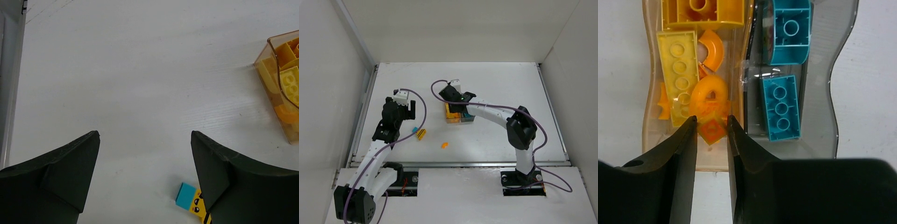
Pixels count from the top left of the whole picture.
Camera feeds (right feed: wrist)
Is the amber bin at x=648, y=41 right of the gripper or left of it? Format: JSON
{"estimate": "left"}
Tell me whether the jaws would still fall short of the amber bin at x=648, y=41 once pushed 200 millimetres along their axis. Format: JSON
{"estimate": false}
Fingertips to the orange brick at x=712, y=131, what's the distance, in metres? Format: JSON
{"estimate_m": 0.007}
